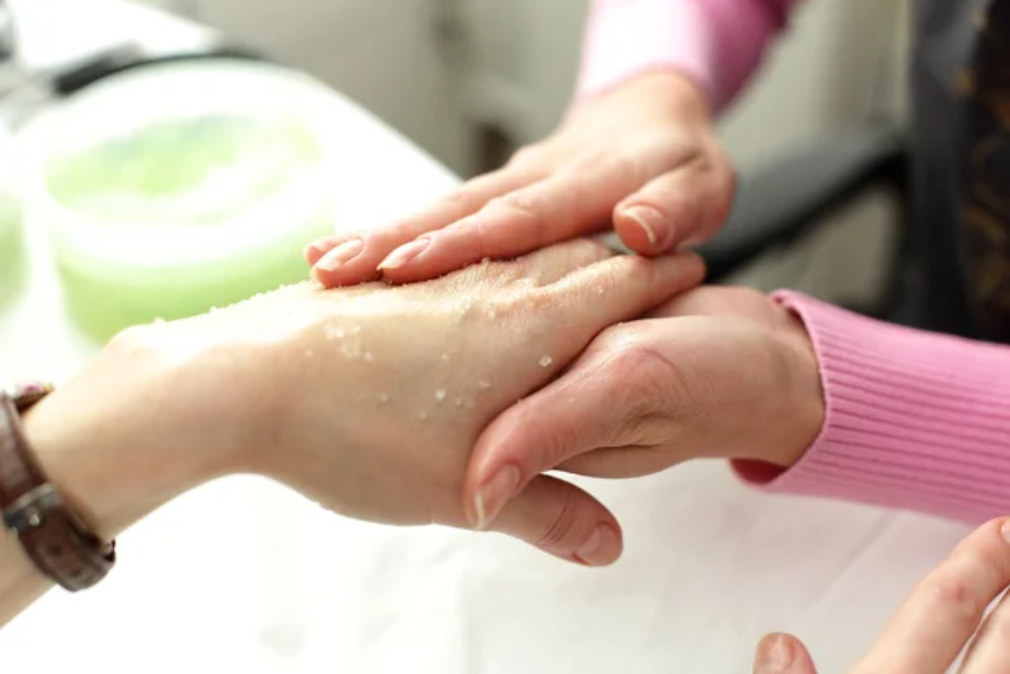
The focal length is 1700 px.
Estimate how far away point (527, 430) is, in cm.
49.5
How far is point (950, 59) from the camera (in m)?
0.686
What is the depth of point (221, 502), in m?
0.560
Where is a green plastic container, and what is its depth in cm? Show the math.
Location: (182, 187)
Endpoints: (51, 238), (330, 133)
Span in pixels = √((330 - 51)² + (238 - 133)²) = 298 px
Actual span ≈ 10.5 cm
Distance = focal length · actual span / span in pixels = 1700 · 10.5 / 298 = 59.9 cm
